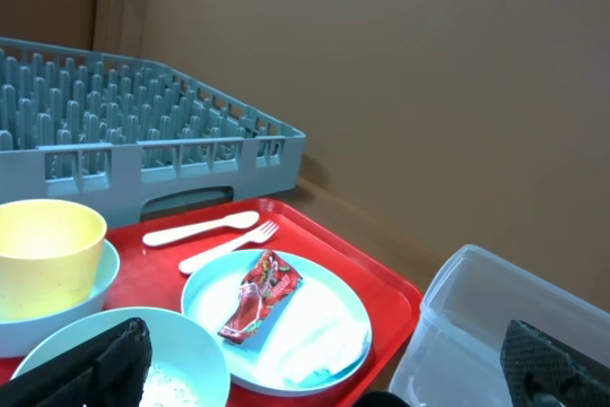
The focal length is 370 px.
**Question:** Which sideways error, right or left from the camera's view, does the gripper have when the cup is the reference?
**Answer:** right

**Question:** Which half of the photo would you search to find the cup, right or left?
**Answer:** left

